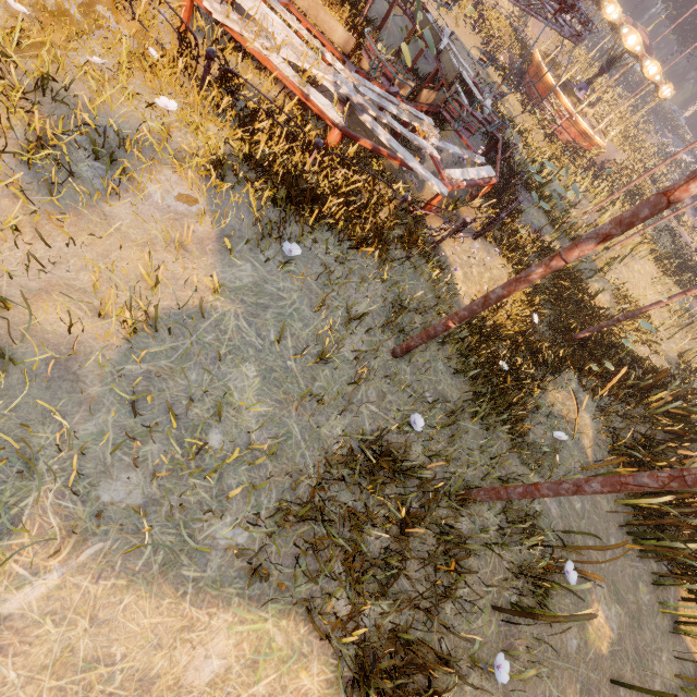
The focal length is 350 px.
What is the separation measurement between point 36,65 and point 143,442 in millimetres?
4533

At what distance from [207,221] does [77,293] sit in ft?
5.76

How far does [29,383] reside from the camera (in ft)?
9.84

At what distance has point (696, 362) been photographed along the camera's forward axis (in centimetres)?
1698

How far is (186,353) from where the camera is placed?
367 centimetres

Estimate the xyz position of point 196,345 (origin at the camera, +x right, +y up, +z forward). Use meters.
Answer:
(-1.64, 0.03, 3.76)

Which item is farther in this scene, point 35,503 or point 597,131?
point 597,131

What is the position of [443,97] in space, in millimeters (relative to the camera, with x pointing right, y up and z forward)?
(2643, 6961, 9664)

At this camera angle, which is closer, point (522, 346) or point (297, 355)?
point (297, 355)

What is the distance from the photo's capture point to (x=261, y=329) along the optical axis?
4203 mm

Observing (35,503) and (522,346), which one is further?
(522,346)

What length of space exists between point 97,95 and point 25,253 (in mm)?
2573

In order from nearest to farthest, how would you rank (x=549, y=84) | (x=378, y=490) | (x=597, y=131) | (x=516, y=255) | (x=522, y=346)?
(x=378, y=490)
(x=522, y=346)
(x=516, y=255)
(x=549, y=84)
(x=597, y=131)

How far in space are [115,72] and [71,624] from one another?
662 centimetres

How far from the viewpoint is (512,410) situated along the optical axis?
6.81m

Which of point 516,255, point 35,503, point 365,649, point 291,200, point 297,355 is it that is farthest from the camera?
point 516,255

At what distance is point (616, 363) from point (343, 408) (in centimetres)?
1001

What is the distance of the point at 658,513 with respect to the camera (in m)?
7.23

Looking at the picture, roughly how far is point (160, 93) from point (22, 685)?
649 centimetres

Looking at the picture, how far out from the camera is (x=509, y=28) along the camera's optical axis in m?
23.8

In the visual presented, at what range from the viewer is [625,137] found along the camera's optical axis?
100ft

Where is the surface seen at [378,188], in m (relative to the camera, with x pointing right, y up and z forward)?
(0.63, 3.38, 7.38)

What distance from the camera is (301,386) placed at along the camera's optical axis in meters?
4.09
